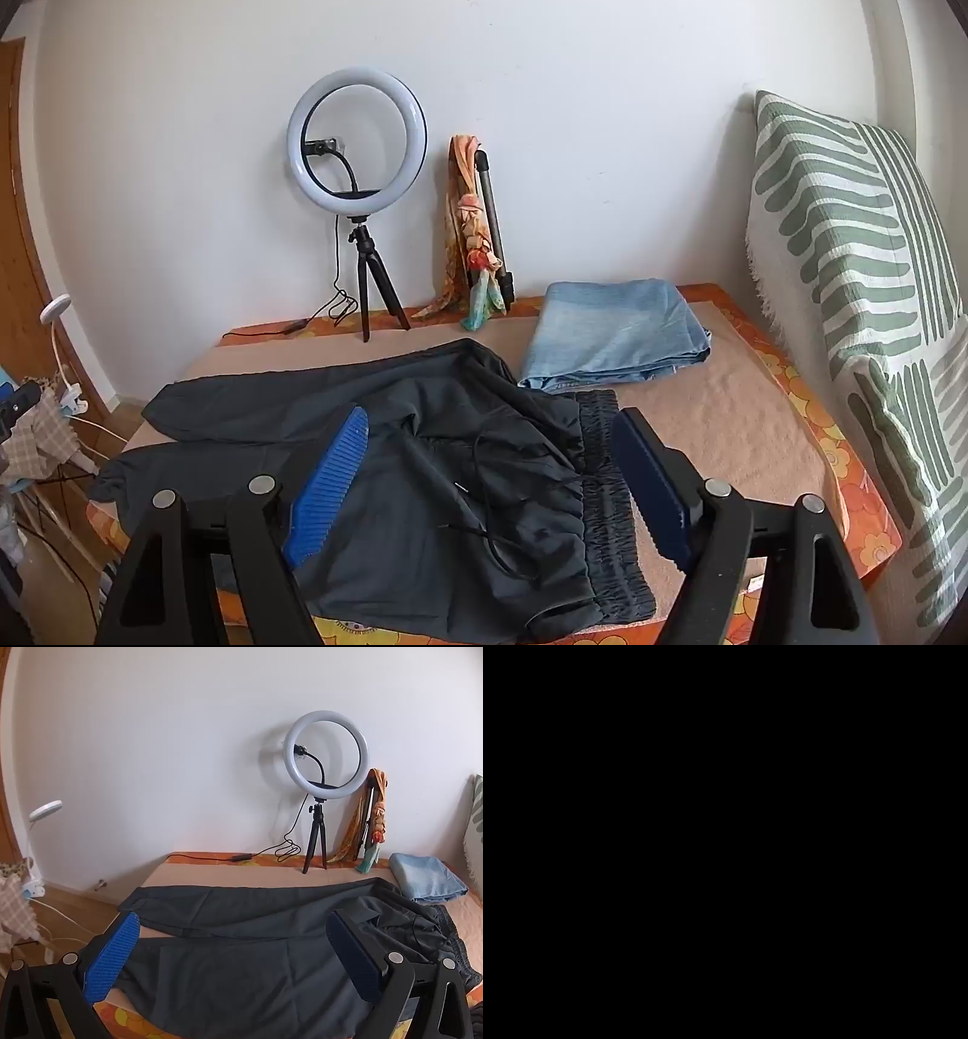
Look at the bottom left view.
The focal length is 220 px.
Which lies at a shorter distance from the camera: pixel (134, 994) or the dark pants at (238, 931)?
Pixel (134, 994).
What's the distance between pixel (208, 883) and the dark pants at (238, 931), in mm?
About 220mm.
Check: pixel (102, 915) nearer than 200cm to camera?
Yes.
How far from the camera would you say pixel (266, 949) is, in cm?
About 40.2cm.
